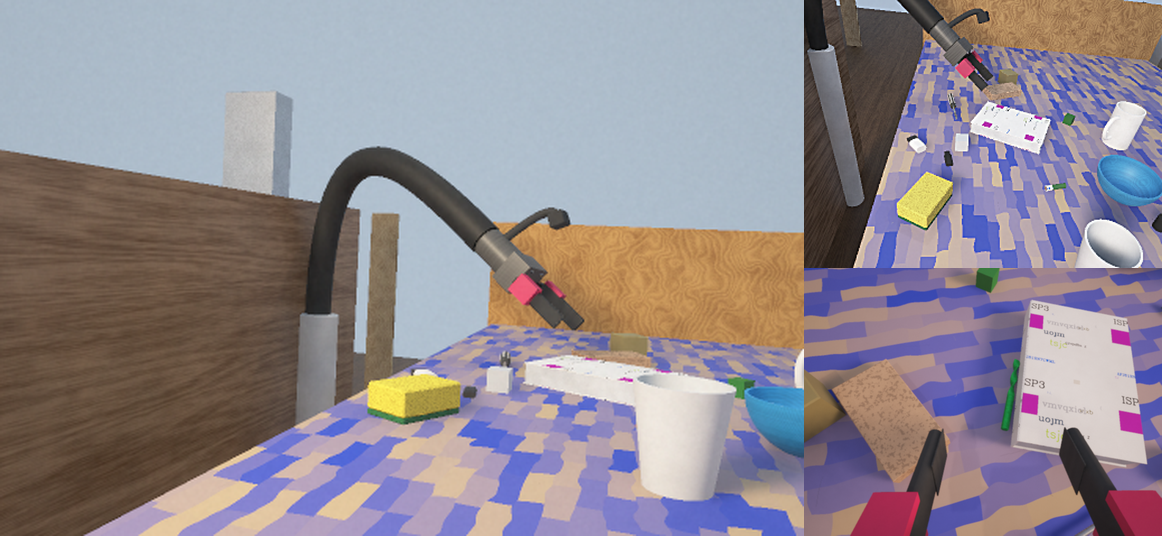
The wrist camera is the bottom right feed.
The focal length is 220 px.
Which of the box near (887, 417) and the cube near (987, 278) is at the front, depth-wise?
That would be the box.
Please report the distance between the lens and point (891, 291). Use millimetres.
It's about 284 millimetres away.
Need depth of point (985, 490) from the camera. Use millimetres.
The depth is 201 millimetres.
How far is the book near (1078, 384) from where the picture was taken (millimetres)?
About 222 millimetres from the camera.
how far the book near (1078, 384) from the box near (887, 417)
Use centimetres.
About 18.9 centimetres.
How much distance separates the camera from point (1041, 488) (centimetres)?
It's roughly 20.6 centimetres from the lens.
